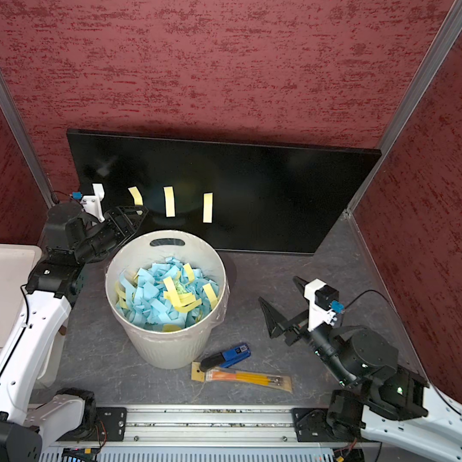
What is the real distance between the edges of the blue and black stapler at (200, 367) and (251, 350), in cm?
15.2
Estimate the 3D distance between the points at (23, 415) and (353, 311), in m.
0.901
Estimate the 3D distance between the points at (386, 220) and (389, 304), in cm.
28.1
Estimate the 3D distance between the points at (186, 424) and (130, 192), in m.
0.583
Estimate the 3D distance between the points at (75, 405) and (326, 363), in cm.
48.7
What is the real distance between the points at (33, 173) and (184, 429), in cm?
95.0
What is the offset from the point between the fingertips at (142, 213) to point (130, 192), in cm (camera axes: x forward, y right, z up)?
-0.8, -2.6, 4.7
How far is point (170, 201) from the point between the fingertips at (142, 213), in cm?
7.0
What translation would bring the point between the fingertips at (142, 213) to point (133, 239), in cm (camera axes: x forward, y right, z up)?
3.0, -2.5, -6.2
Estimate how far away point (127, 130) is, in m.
1.019
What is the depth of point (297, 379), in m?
0.827
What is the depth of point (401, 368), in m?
0.524
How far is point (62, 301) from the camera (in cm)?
49.6
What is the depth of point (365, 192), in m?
1.182
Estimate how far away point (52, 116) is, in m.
0.985
